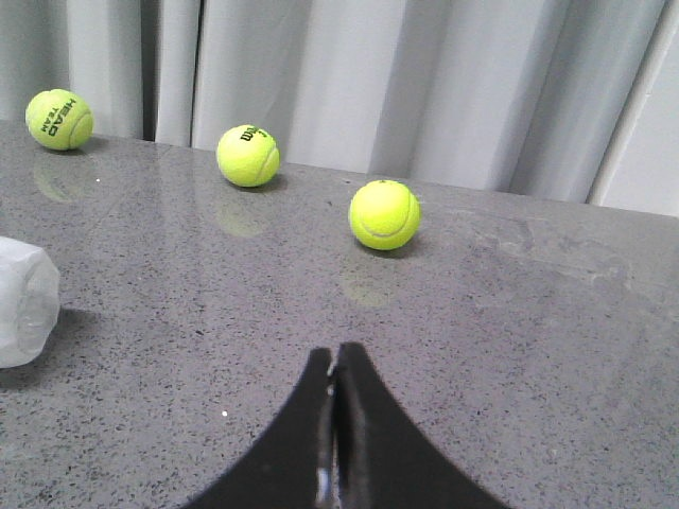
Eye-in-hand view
Input: Compare the surface at (530,362) with the surface at (559,263): which one is closer to the camera?
a: the surface at (559,263)
b: the surface at (530,362)
Output: b
Input: Which is closer to where the photo was taken from, the surface at (668,372) or the surface at (393,462)?
a: the surface at (668,372)
b: the surface at (393,462)
Output: b
Input: is the surface at (672,409) nearer to camera compared to the surface at (42,231)
a: Yes
b: No
Output: a
Input: I want to know how far the surface at (223,230) is from the camera.
a: 0.80 meters
b: 0.49 meters
Output: b
Input: So how far is the surface at (672,409) from the surface at (559,263)?
a: 0.20 meters
b: 0.04 meters
c: 0.09 meters
Output: a
Input: Compute the norm of the vector from the surface at (393,462) to the surface at (223,230).
a: 0.25 meters
b: 0.44 meters
c: 1.31 meters
d: 0.76 meters
Output: b
Input: What's the straight distance from the surface at (530,362) over to the surface at (42,231)?
a: 0.72 meters
b: 0.40 meters
c: 2.28 meters
d: 1.28 meters
Output: b
